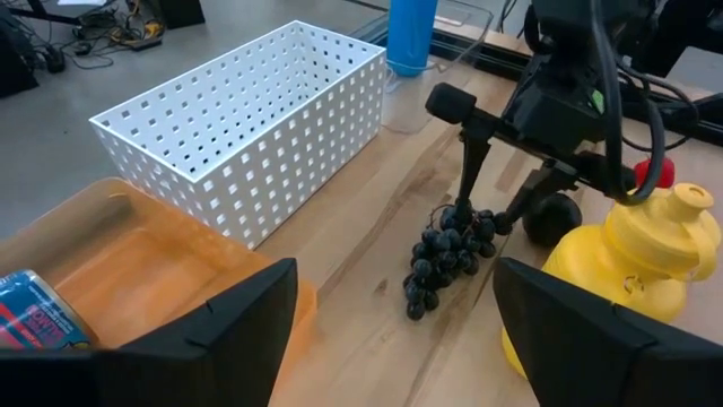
Of the two candidates, the orange bin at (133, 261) and the blue-and-red labelled metal can, the one nearest the TCP is the blue-and-red labelled metal can.
The lateral shift required before the jaws line up with the dark round fruit at (554, 218) is 18 cm to the right.
